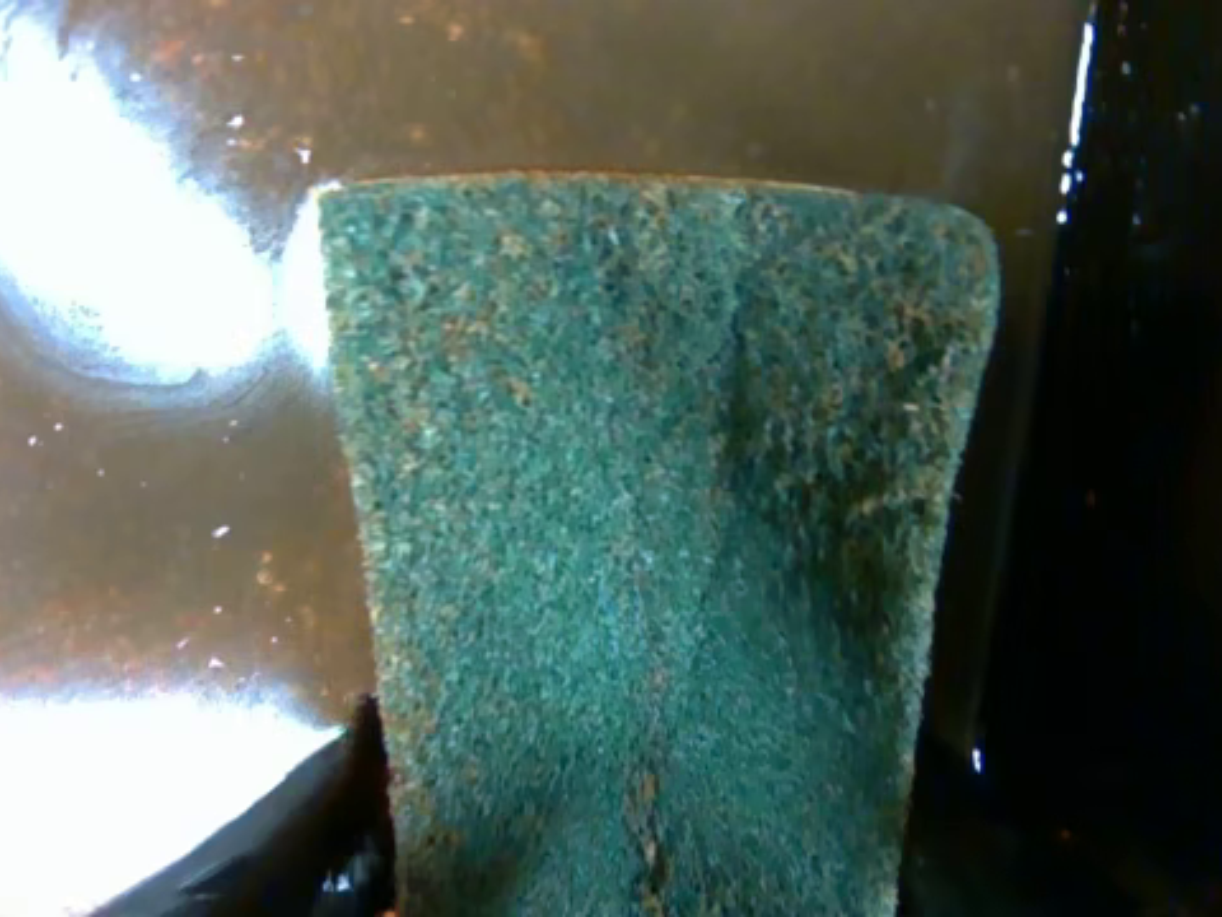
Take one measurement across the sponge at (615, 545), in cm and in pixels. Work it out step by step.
True span ≈ 4.6 cm
Endpoints: (365, 545), (943, 545)
Apparent span = 943 - 365 = 578 px
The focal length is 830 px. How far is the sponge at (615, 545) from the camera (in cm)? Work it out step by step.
Depth = focal length · true span / apparent span = 830 · 4.6 / 578 = 6.6 cm
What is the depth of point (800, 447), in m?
0.066
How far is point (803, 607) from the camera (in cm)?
6.9
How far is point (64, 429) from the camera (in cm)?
8.5
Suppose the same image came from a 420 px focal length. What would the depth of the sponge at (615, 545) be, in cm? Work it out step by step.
Depth = focal length · true span / apparent span = 420 · 4.6 / 578 = 3.3 cm
